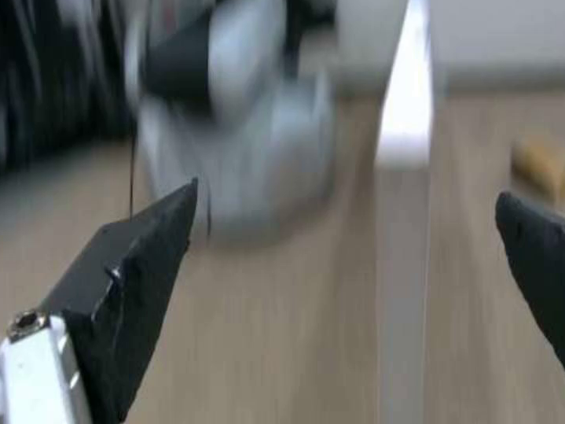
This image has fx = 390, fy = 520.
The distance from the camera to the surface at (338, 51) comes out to 6.1 ft.
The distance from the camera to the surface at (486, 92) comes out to 5.4 ft.
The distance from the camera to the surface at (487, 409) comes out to 1.8 ft.
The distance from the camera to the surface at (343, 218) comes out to 3.3 ft.
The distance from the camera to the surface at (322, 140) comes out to 3.3 ft.
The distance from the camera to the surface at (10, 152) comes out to 4.7 ft.
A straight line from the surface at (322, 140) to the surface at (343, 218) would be 0.5 ft long.
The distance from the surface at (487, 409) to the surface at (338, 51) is 5.0 ft.
